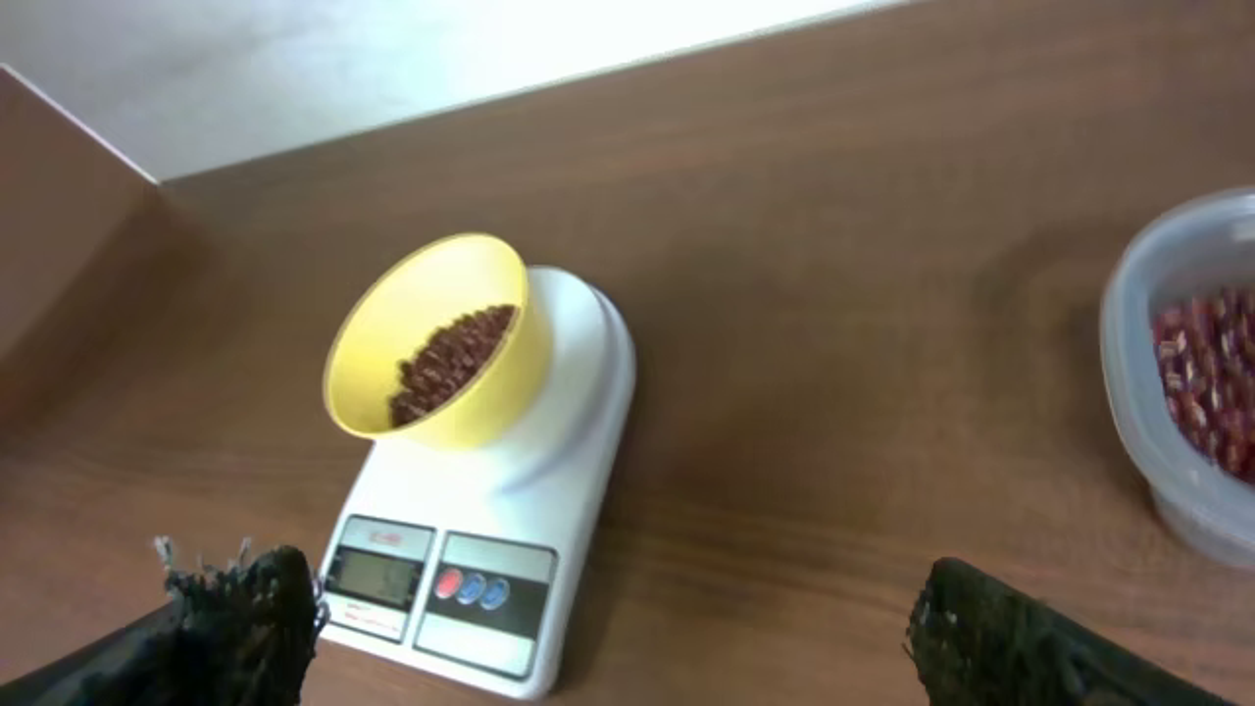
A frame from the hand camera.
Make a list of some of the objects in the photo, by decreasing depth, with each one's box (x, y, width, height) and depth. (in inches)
yellow bowl: [324, 233, 227, 216]; 14.2 in
white digital kitchen scale: [322, 267, 313, 431]; 12.0 in
clear plastic container: [1100, 188, 155, 381]; 8.0 in

